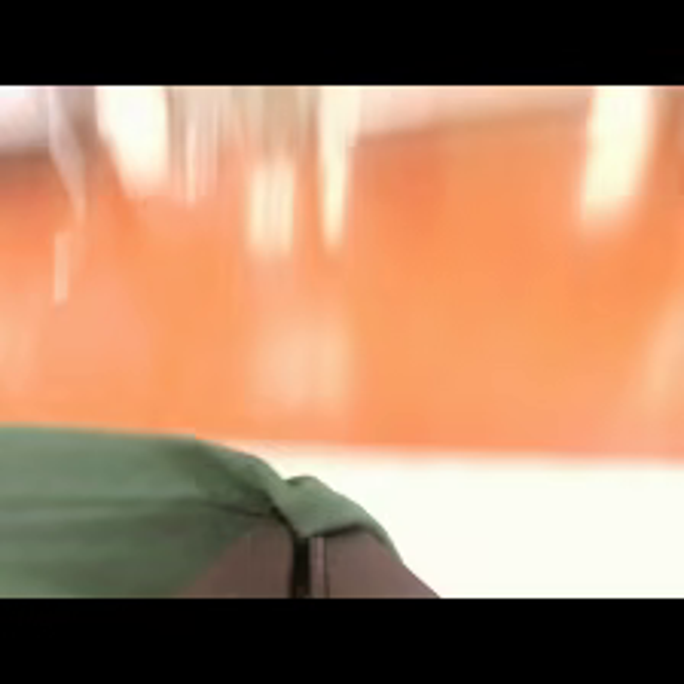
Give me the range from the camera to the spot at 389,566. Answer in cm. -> 15.1
